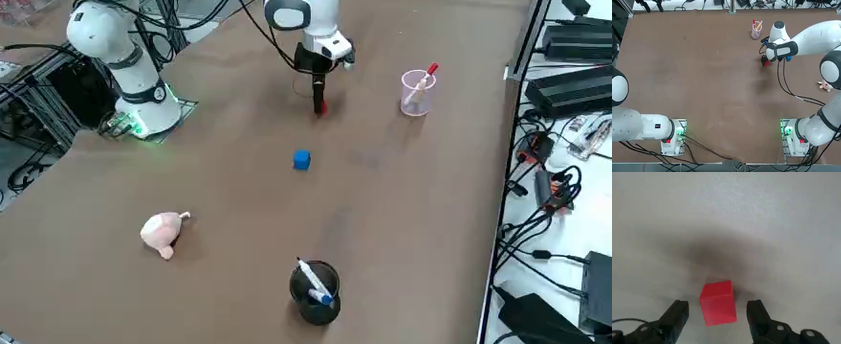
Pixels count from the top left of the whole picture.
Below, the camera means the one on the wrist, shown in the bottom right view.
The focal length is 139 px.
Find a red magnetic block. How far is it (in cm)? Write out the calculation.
Pixel: (718, 303)
Endpoints: (714, 283), (721, 324)
Size in pixels = √((721 - 714)² + (324 - 283)²) = 42 px
True size ≈ 4.6 cm
Depth = focal length · true size / size in pixels = 139 · 4.6 / 42 = 15.2 cm
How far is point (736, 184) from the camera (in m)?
0.14
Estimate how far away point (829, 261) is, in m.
0.17
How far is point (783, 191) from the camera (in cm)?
14.6
